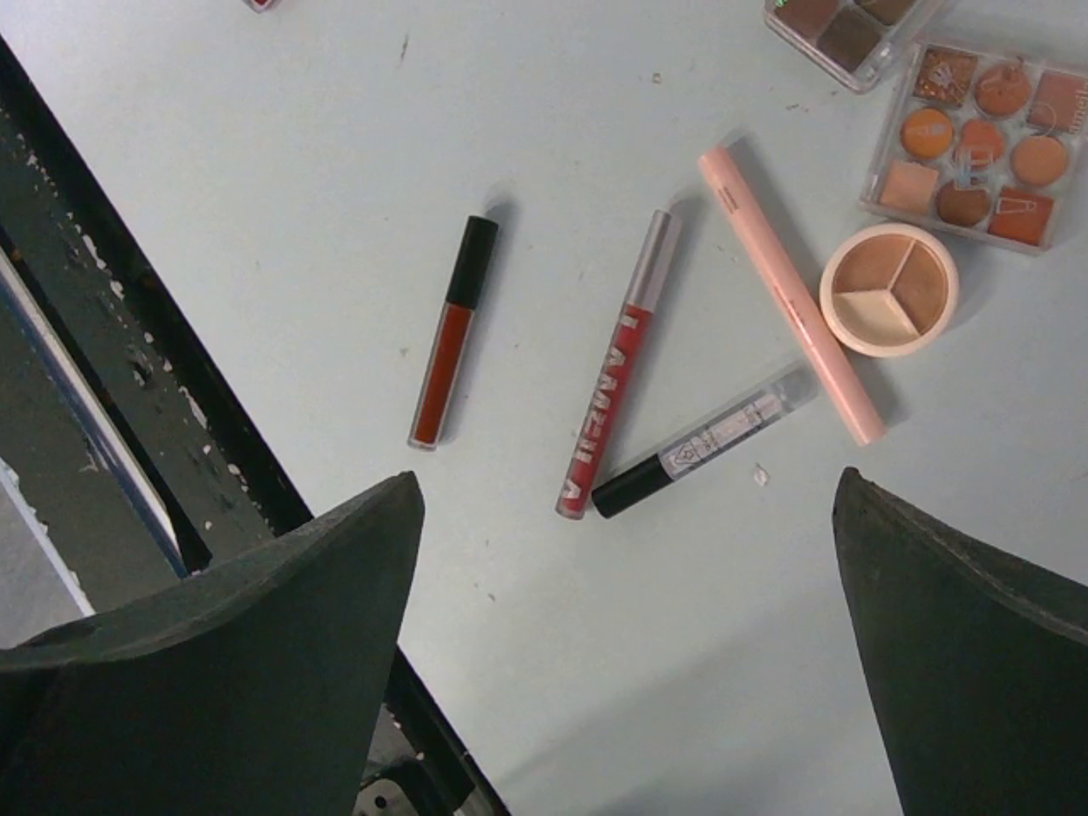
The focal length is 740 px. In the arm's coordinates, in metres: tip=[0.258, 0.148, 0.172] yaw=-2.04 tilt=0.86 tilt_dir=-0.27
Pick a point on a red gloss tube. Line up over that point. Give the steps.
Red gloss tube: pixel (643, 296)
Spot straight below the gripper: (709, 428)
Error right in the image ≈ -0.027 m
Error up in the image ≈ 0.054 m
Image right, in the arm's axes = (cos(yaw), sin(yaw)) = (cos(-2.04), sin(-2.04)) = (-0.452, -0.892)
Image up, in the arm's axes = (-sin(yaw), cos(yaw)) = (0.892, -0.452)
Move = error right × image right + error up × image up = -0.027 × (-0.452, -0.892) + 0.054 × (0.892, -0.452) = (0.060, 0.000) m
Target = tip + move = (0.258, 0.148) + (0.060, 0.000) = (0.318, 0.148) m
Length of the move = √(0.060² + 0.000²) = 0.060 m
Lined up before the move (within 0.02 m)? 0.060 ≥ 0.02, so no
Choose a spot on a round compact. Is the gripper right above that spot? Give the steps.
Round compact: pixel (888, 284)
Spot straight below the gripper: (709, 428)
Error right in the image ≈ 0.067 m
Error up in the image ≈ 0.056 m
Image right, in the arm's axes = (cos(yaw), sin(yaw)) = (cos(-2.04), sin(-2.04)) = (-0.452, -0.892)
Image up, in the arm's axes = (-sin(yaw), cos(yaw)) = (0.892, -0.452)
Move = error right × image right + error up × image up = 0.067 × (-0.452, -0.892) + 0.056 × (0.892, -0.452) = (0.020, -0.085) m
Target = tip + move = (0.258, 0.148) + (0.020, -0.085) = (0.278, 0.063) m
Length of the move = √(0.020² + (-0.085)²) = 0.087 m
Lined up (within 0.02 m)? 0.087 ≥ 0.02, so no
